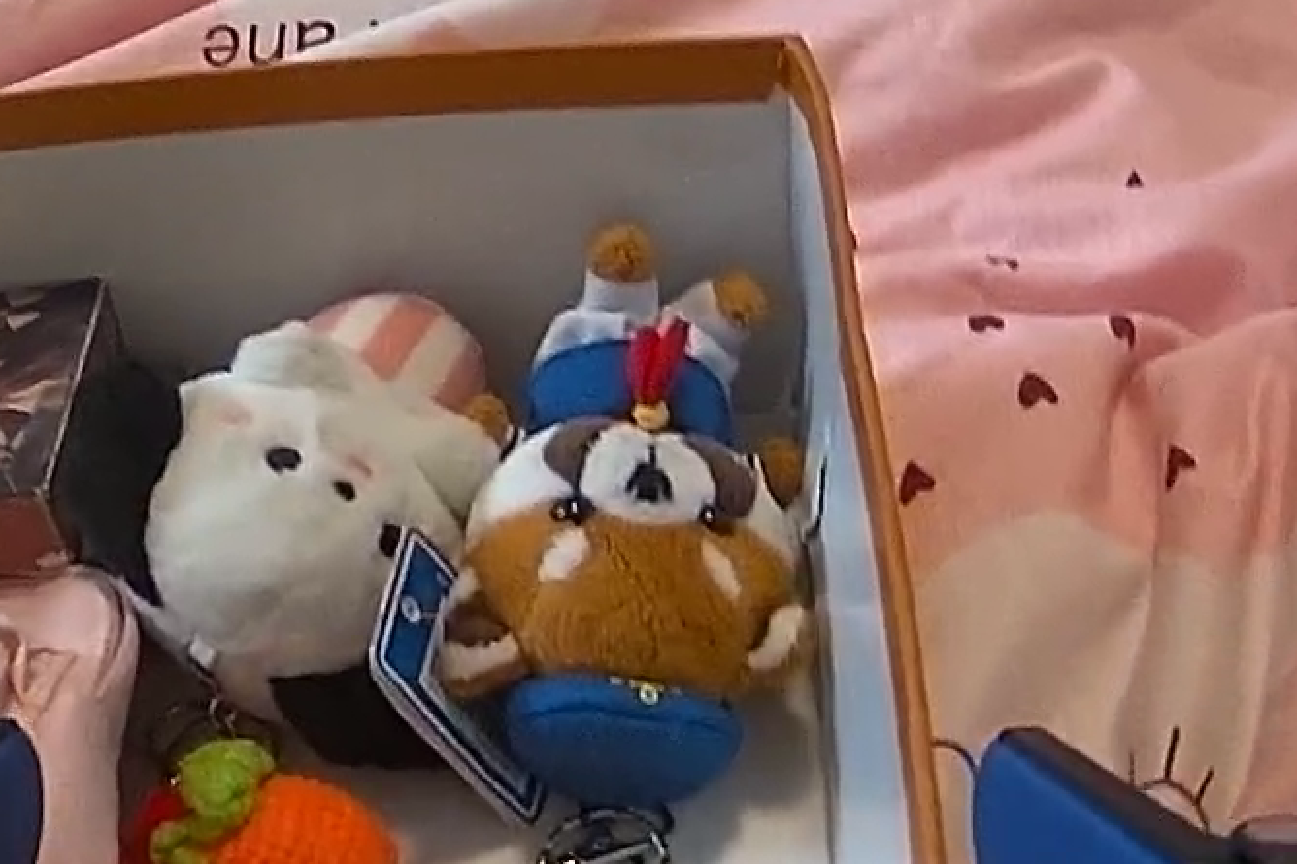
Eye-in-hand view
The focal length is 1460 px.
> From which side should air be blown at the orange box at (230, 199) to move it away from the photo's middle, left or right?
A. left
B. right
B.
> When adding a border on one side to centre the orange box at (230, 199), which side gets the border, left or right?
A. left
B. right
A.
